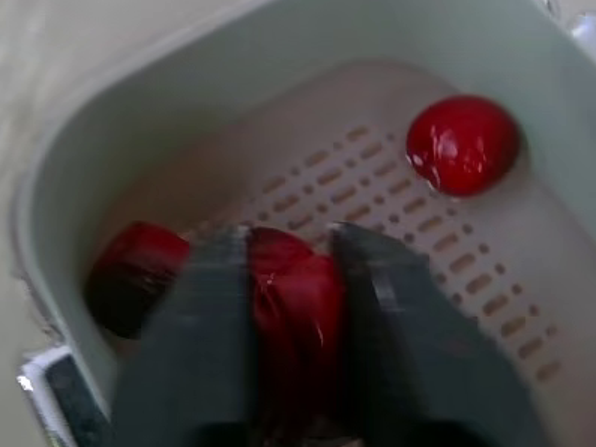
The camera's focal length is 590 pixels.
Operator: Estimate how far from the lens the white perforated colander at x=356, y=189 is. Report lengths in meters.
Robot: 0.178 m
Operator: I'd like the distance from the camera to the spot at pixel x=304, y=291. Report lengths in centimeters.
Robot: 7.7 cm
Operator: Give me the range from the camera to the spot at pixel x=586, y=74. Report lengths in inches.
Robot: 6.0 in
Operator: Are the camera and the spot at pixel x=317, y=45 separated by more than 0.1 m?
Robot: Yes
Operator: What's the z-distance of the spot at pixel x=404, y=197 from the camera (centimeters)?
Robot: 17.9 cm
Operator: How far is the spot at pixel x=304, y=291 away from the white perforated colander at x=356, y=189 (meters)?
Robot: 0.104 m
